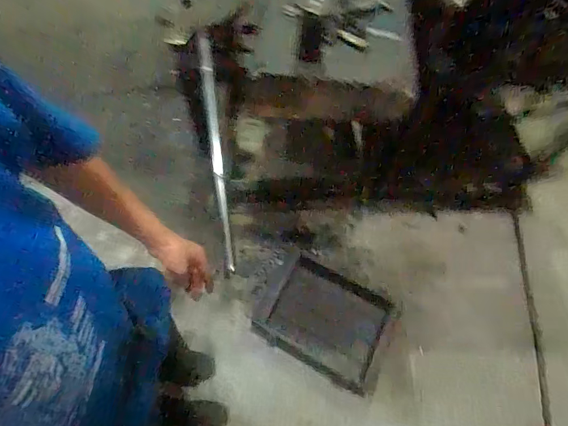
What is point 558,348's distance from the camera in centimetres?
144.7

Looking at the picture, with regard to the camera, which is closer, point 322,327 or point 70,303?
point 70,303

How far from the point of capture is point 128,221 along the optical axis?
503 millimetres

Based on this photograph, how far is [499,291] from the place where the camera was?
133.6 centimetres

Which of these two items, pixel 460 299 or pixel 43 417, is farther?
pixel 460 299

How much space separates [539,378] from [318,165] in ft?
3.486

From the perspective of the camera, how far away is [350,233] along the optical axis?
1.486m

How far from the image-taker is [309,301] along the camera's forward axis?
131.7cm

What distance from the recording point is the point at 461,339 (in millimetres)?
1306

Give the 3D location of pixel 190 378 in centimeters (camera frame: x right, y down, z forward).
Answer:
(-31.0, 54.5, 118.7)

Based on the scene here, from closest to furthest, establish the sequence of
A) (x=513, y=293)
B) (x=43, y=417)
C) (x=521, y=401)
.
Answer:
(x=43, y=417), (x=521, y=401), (x=513, y=293)

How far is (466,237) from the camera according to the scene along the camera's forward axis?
4.627ft

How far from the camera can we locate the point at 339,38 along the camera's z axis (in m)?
0.676

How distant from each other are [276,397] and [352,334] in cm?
33.6

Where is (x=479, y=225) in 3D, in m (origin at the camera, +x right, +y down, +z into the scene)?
(0.763, 0.047, 1.400)

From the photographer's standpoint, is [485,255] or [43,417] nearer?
[43,417]

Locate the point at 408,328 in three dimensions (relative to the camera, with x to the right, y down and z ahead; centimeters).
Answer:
(46.5, 43.3, 134.4)

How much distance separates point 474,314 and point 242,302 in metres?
0.860

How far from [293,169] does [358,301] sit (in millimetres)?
591

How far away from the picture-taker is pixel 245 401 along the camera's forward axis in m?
1.236

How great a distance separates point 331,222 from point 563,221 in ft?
3.281

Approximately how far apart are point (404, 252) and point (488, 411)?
0.590m

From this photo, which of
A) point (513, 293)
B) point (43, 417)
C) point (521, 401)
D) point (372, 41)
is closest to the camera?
point (43, 417)
